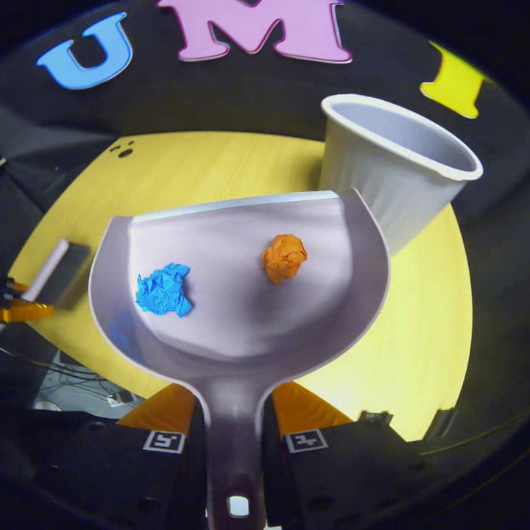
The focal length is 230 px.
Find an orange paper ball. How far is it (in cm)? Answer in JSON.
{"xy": [284, 257], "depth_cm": 15.7}
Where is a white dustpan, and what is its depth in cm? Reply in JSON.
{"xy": [238, 324], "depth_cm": 15.3}
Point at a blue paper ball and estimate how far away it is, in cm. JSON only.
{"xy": [163, 290], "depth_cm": 16.8}
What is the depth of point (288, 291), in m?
0.156
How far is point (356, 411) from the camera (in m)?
0.218
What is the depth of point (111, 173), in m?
0.517
